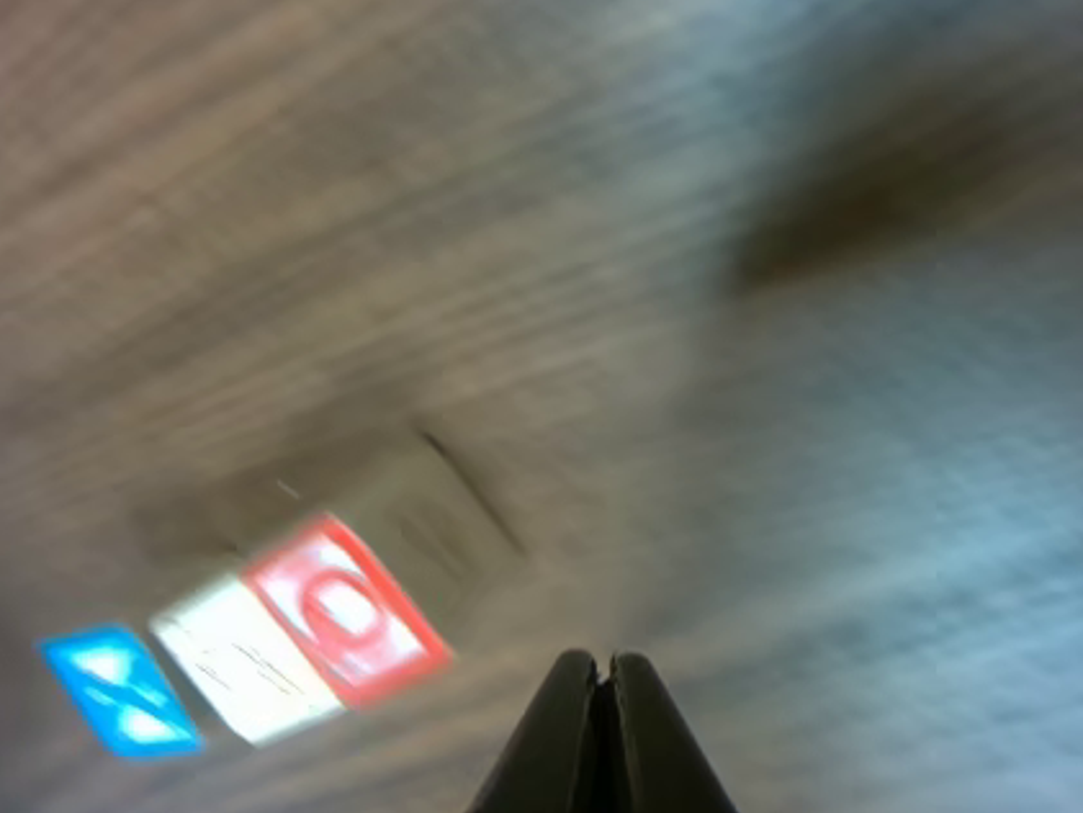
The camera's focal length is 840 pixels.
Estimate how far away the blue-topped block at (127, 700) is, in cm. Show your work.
True span ≈ 3.1 cm
Opposite edges: (83, 633), (164, 755)
Apparent span = √((164 - 83)² + (755 - 633)²) = 146 px
Depth = focal length × true span / apparent span = 840 × 3.1 / 146 = 17.8 cm
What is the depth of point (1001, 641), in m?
0.138
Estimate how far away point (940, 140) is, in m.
0.114
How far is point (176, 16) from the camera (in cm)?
14.5
